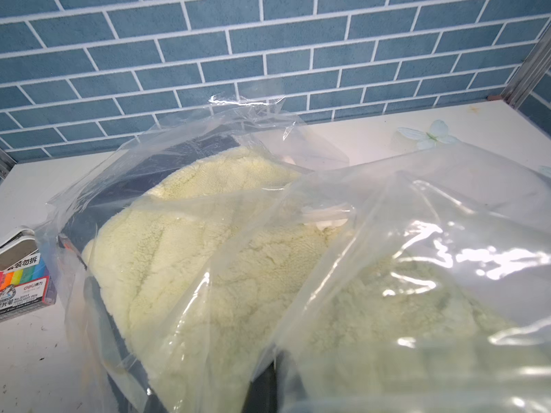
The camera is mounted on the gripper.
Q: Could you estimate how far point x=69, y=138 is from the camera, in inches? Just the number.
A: 19.3
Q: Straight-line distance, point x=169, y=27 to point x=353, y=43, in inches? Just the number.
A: 12.5
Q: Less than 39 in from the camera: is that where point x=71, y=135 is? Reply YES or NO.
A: YES
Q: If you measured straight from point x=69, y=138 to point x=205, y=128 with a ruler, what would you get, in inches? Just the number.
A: 11.3
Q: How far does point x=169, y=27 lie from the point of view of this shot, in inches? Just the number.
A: 14.9
